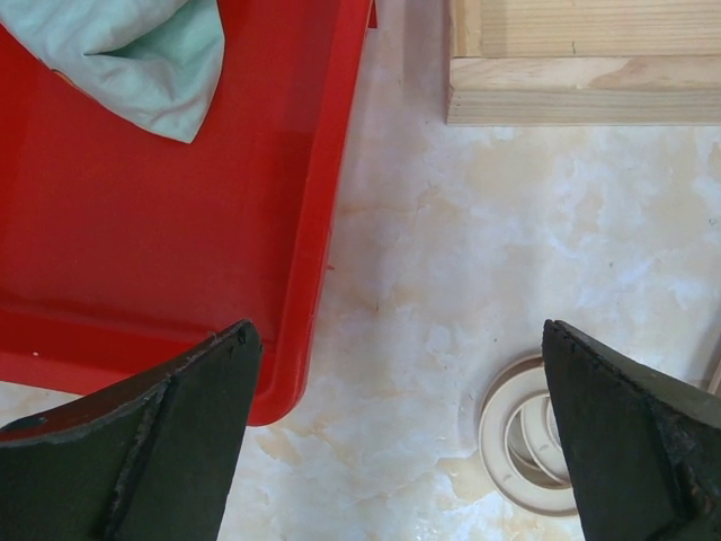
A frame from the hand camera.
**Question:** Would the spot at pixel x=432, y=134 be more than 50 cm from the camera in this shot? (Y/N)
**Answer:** N.

